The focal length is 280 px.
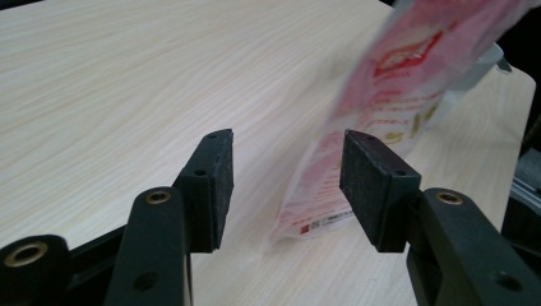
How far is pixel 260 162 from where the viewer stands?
10.72 inches

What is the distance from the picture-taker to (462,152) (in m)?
0.328

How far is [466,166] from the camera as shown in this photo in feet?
1.037

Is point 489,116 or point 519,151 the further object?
point 489,116

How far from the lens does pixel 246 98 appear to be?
322 mm

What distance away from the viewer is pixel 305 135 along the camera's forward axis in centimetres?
30.3

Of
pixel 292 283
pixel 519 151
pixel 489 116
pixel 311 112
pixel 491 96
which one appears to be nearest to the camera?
pixel 292 283

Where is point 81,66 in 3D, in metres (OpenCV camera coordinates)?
(-0.212, -0.097, 0.307)

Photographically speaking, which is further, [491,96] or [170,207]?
[491,96]

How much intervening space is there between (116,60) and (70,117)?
9.6cm

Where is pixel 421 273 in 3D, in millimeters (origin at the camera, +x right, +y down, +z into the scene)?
(39, 31, 71)

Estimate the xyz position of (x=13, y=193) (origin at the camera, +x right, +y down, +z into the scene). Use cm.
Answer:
(-20.1, 3.1, 21.5)

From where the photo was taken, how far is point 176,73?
327 millimetres

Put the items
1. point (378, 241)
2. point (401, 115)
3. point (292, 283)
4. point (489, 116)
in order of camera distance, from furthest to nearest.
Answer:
point (489, 116) → point (292, 283) → point (401, 115) → point (378, 241)

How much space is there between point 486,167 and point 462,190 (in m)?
0.059

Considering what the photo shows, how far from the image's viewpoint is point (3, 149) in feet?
0.770

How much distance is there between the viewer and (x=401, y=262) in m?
0.235

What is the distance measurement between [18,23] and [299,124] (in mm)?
359

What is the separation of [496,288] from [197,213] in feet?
0.230

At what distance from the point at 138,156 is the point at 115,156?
0.064ft

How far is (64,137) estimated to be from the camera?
0.252 m

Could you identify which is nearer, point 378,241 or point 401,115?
point 378,241

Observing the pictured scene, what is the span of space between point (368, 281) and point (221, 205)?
7.21 inches
